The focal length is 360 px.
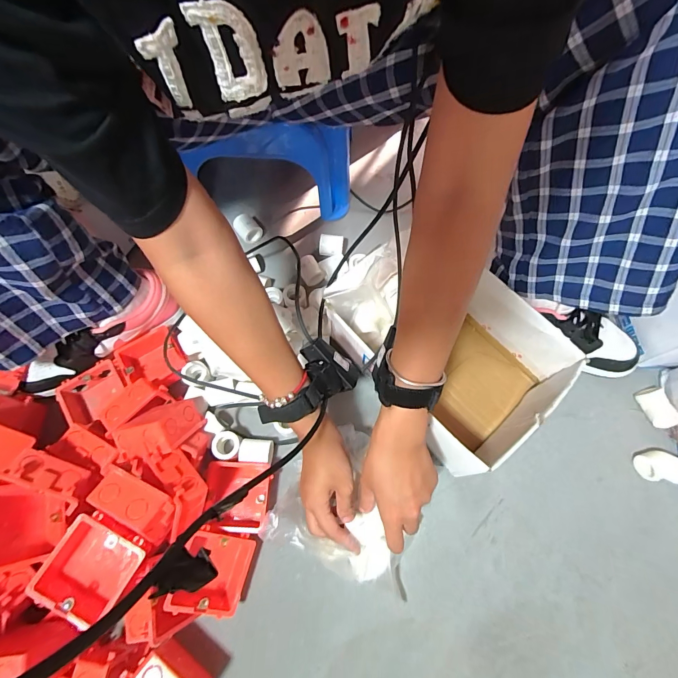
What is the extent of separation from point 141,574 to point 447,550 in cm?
36.3

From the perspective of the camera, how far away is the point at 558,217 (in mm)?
409

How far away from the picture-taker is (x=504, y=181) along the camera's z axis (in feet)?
0.833

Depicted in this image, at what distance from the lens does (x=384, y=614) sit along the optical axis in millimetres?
439

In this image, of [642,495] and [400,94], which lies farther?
[642,495]

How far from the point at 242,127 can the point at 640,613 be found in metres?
0.780

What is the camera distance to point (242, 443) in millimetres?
481

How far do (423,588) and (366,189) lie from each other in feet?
2.212

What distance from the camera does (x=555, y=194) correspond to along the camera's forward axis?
0.393 metres

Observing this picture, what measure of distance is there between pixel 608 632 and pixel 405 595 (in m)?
0.248

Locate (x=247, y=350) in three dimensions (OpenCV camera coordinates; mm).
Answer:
(-84, 10, 328)

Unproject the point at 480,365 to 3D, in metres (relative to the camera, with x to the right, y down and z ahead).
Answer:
(0.222, 0.041, 0.563)

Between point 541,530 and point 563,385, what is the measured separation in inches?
8.02

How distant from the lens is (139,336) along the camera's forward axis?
53.2 cm

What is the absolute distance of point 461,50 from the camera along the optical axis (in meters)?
0.216

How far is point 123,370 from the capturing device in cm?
51.4

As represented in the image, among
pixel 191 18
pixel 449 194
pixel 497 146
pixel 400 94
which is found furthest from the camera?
pixel 400 94

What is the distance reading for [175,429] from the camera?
0.437 meters

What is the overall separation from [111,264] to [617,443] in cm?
74.1

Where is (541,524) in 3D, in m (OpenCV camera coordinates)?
(0.274, 0.251, 0.484)

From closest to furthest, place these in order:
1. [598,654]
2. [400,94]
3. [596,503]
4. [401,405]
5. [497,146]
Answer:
[497,146] → [401,405] → [400,94] → [598,654] → [596,503]

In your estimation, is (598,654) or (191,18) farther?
(598,654)

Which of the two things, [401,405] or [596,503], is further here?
[596,503]
